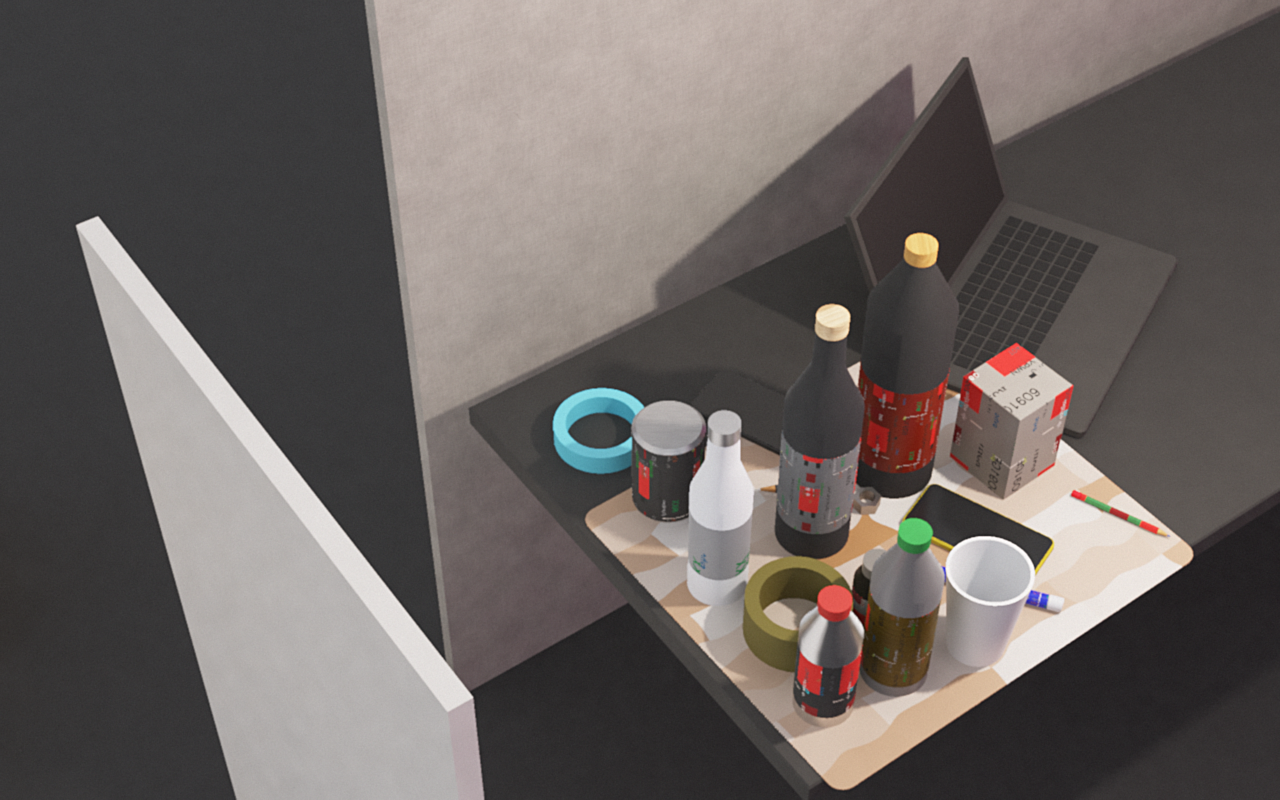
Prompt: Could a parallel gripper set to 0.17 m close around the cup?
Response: Yes.

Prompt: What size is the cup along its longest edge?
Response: I'd put the cup at 0.12 m.

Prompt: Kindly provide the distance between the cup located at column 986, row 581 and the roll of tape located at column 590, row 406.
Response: They're about 0.48 m apart.

